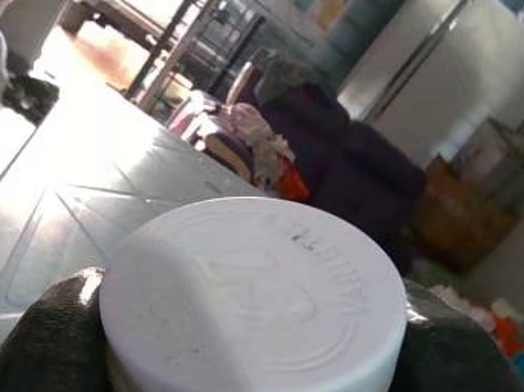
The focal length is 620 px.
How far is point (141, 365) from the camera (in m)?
0.065
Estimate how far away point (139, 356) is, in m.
0.066
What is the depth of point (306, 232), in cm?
8.1
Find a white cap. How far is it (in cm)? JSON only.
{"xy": [254, 310], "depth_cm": 7.0}
